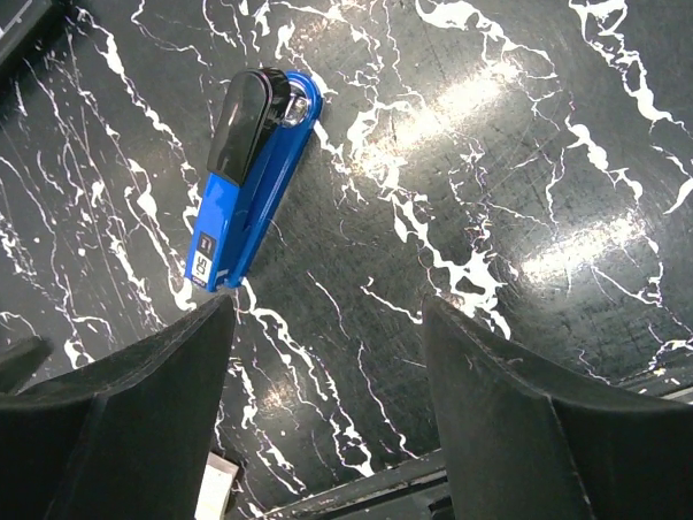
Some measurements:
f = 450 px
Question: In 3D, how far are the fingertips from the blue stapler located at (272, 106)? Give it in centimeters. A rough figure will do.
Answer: around 14 cm

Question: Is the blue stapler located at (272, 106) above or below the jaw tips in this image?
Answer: above

